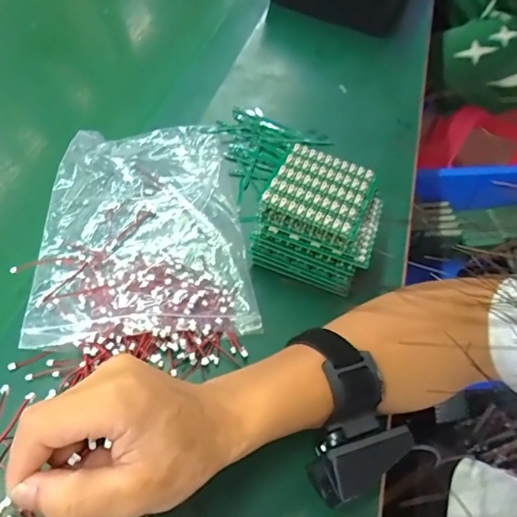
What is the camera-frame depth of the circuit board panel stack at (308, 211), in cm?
39.5
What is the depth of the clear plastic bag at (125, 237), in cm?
41.1
